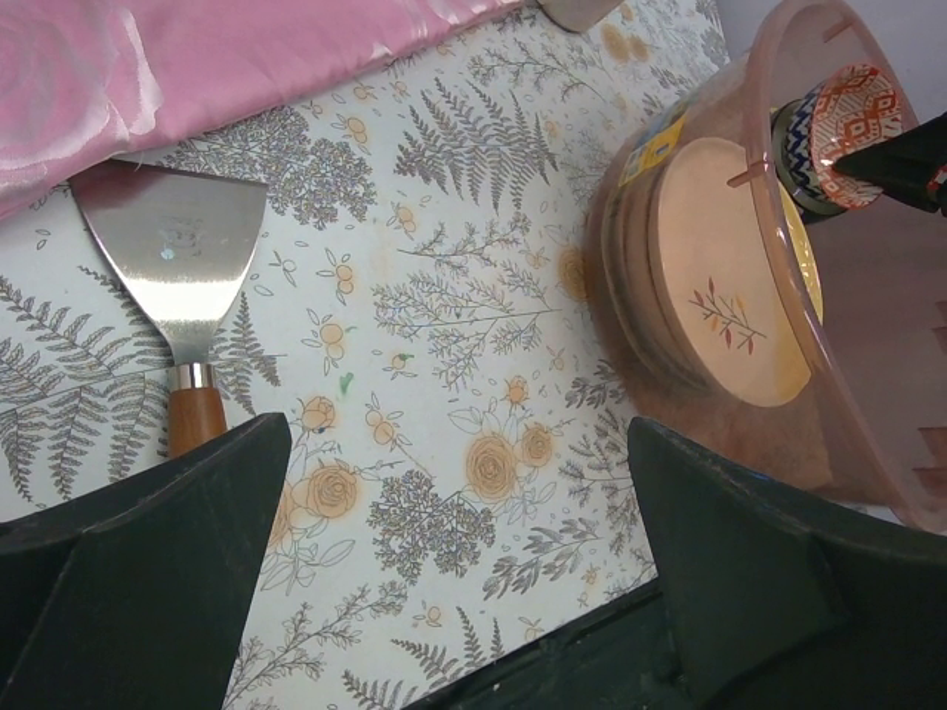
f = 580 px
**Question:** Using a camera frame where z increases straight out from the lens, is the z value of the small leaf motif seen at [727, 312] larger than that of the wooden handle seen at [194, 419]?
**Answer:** Yes.

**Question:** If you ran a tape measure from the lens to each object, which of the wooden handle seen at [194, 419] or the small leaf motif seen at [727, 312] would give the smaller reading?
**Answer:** The wooden handle.

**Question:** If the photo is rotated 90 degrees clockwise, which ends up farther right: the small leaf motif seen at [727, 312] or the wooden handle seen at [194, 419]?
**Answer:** The small leaf motif.

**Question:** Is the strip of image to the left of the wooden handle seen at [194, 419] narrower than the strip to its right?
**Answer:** Yes.

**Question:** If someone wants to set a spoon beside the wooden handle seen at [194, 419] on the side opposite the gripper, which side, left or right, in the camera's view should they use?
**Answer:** Left.

